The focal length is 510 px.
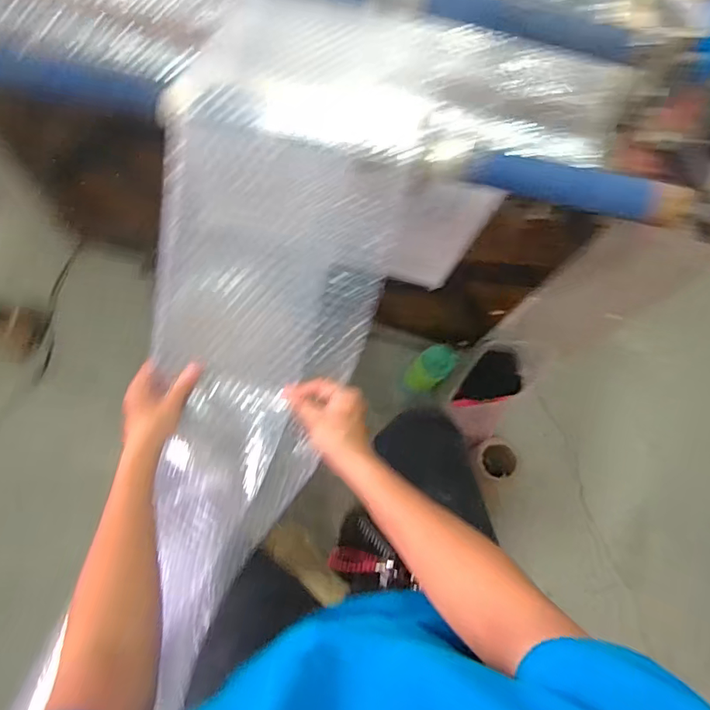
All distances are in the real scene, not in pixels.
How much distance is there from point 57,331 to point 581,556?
1330 millimetres

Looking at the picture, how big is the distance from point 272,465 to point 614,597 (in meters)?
0.986

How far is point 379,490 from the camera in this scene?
1.655 ft

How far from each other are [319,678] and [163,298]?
38.5cm

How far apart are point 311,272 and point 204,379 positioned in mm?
180

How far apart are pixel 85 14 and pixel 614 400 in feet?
4.264

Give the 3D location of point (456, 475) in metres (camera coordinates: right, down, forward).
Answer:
(0.127, 0.154, 0.674)

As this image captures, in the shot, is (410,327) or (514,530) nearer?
(410,327)

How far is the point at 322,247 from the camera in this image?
507 mm

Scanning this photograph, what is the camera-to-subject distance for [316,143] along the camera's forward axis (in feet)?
1.537

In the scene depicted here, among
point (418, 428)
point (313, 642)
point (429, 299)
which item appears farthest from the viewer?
point (429, 299)

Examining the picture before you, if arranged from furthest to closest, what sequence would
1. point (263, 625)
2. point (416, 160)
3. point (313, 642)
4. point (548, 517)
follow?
point (548, 517) > point (263, 625) > point (416, 160) > point (313, 642)

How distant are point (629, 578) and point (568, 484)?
0.911ft

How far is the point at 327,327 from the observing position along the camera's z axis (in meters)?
0.542

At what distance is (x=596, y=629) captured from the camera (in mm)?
1140

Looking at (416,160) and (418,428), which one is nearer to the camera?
(416,160)

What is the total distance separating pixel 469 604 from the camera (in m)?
0.424

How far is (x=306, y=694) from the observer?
0.991 feet

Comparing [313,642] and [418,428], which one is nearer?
[313,642]

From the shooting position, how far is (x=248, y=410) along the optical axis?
0.575 meters

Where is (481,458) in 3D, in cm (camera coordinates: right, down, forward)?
(26.5, 22.0, 112.9)

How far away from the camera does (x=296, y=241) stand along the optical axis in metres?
0.513

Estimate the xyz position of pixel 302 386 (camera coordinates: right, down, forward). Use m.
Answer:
(-0.062, 0.036, 0.574)
